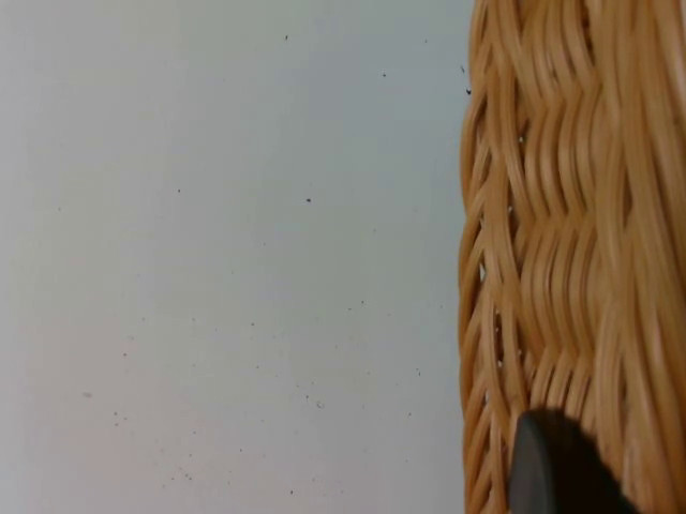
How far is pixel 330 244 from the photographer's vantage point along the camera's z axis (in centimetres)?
27.0

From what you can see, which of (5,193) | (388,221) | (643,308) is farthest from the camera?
(388,221)

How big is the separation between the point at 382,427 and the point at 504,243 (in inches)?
6.36

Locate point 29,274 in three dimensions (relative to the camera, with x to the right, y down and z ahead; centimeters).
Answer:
(-10.8, 0.2, 22.6)

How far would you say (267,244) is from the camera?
0.260 meters

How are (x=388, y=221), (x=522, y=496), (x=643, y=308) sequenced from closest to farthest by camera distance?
1. (x=643, y=308)
2. (x=522, y=496)
3. (x=388, y=221)

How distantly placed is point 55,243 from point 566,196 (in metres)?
0.181

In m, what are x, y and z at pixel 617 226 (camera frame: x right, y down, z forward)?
(0.040, -0.006, 0.097)

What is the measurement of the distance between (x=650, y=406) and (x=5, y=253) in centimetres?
20.6

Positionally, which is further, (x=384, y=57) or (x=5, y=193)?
(x=384, y=57)

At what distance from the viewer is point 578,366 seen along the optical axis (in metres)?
0.110

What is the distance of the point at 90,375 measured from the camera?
232 mm

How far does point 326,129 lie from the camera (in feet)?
0.896

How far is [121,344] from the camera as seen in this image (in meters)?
0.236

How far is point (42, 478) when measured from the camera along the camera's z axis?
0.733ft

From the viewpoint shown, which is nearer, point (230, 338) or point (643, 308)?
point (643, 308)

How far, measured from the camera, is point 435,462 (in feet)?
0.924

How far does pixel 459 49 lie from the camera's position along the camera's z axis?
0.979ft

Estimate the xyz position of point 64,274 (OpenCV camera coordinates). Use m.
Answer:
(-0.098, 0.002, 0.231)

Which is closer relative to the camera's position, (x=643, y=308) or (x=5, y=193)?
(x=643, y=308)

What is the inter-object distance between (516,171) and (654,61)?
0.037 m

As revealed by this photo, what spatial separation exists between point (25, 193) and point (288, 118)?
0.334 feet

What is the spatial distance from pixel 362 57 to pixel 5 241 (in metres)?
0.157
